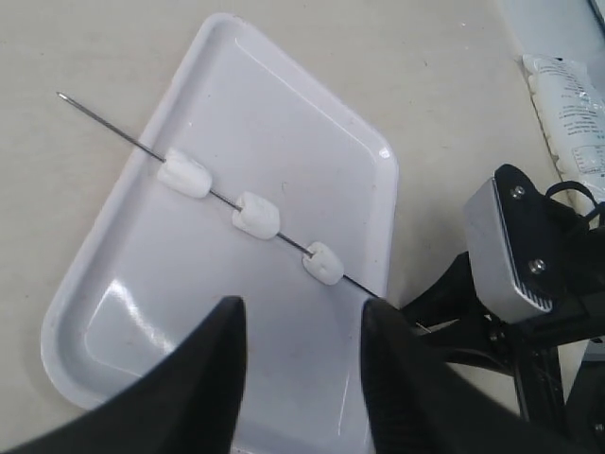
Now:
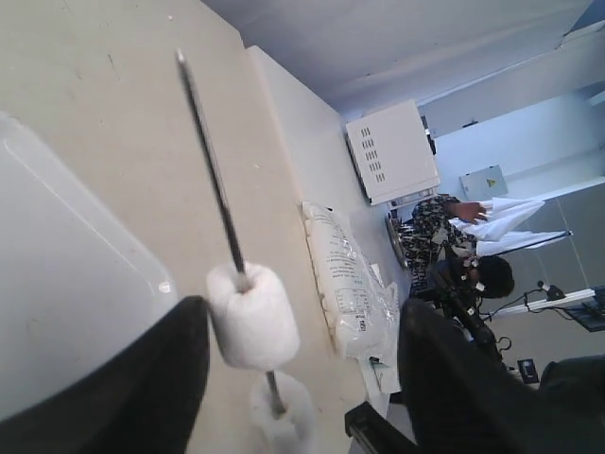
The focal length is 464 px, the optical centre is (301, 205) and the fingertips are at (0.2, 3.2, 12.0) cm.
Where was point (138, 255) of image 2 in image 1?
[357, 127]
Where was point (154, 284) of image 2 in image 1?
[374, 151]
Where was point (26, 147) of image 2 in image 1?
[252, 41]
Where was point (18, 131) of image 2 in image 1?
[243, 29]
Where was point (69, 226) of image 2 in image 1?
[297, 107]
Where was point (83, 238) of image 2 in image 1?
[310, 116]
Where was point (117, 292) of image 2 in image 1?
[344, 160]
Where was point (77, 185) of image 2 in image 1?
[297, 70]
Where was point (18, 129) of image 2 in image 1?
[242, 26]
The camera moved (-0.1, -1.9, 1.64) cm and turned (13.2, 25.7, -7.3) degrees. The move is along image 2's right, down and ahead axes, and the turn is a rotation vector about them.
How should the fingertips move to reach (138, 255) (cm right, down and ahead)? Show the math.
Match in image 1: (357, 127)
Lens distortion: small
Corrected for the turn = (357, 127) rotated by (-13.2, -25.7, 7.3) degrees = (146, 229)
Shift in y = 229 - 255 = -26 px
Pixels from centre = 229 - 205 = 24 px
Depth = (focal length × move down - pixels from centre × move ahead) / shift = (464 × (-1.9) - 24 × 1.64) / (-26) = (-881.6 - 39.36) / (-26) = -920.96 / (-26) = 35.4 cm
Right of the camera = (x - centre x) × depth / focal length = (138 - 301) × 35.4 / 464 = -12.4 cm
Down from the camera = (y - centre y) × depth / focal length = (255 - 205) × 35.4 / 464 = 3.8 cm
From the fingertips = (right, down, depth) - fingertips = (-12.4, 3.8, 35.4) - (0.2, 3.2, 12.0) = (-12.6, 0.6, 23.4) cm
If I closed now, would that point be between the fingertips? no
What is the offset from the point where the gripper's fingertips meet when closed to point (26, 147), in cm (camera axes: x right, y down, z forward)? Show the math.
Match in image 1: (252, 41)
Lens distortion: small
Corrected for the turn = (252, 41) rotated by (-13.2, -25.7, 7.3) degrees = (43, 121)
Shift in y = 121 - 147 = -26 px
Pixels from centre = 121 - 205 = -84 px
Depth = (focal length × move down - pixels from centre × move ahead) / shift = (464 × (-1.9) - (-84) × 1.64) / (-26) = (-881.6 - (-137.76)) / (-26) = -743.84 / (-26) = 28.6 cm
Right of the camera ≈ -16.7 cm
Down from the camera ≈ -3.5 cm
From the fingertips = (right, down, depth) - fingertips = (-16.7, -3.5, 28.6) - (0.2, 3.2, 12.0) = (-16.9, -6.7, 16.6) cm
If I closed now, would that point be between the fingertips? no
